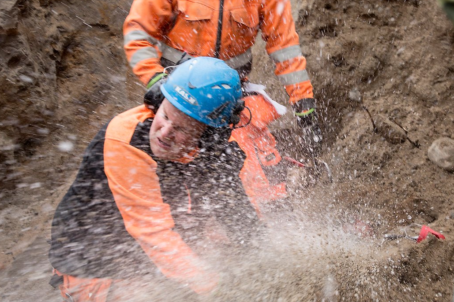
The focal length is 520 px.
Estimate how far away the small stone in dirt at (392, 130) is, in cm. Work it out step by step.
Edges: (374, 118), (404, 141)
True size ≈ 35.9 cm
Size in the image = sqrt((404 - 374)^2 + (141 - 118)^2) = 38 px
Distance from the camera = focal length * true size / size in the image = 520 * 35.9 / 38 = 491.3 cm
